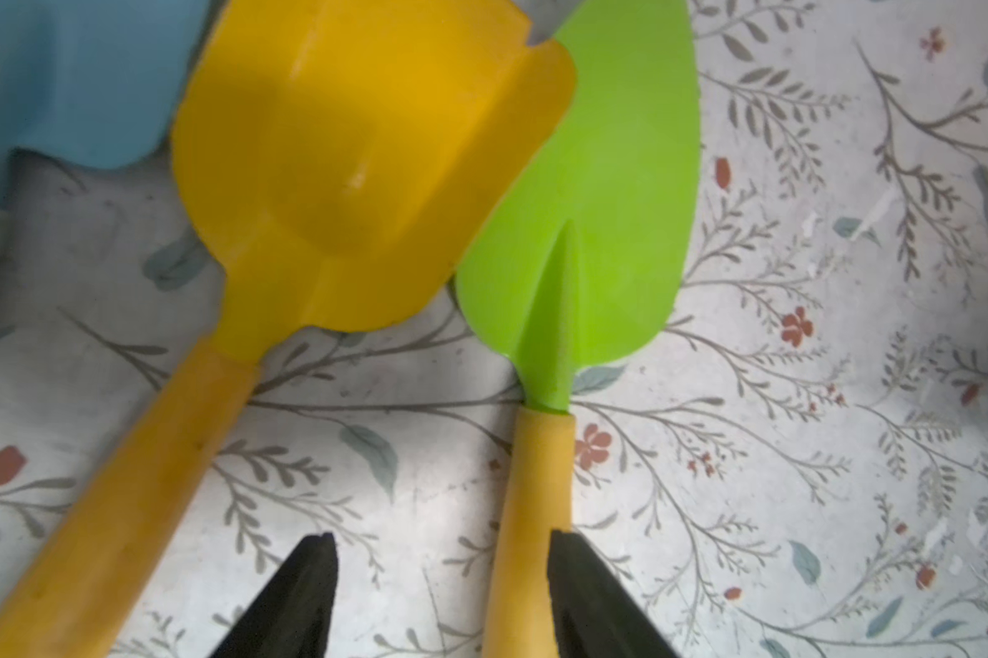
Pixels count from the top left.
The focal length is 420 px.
the shovel at [572, 267] lateral side vs the fingertips: Right
forward gap from the fingertips along the approach axis to the shovel at [572, 267]: 53mm
the shovel at [572, 267] vert. offset from the tool axis, wrist cam: Up: 45mm
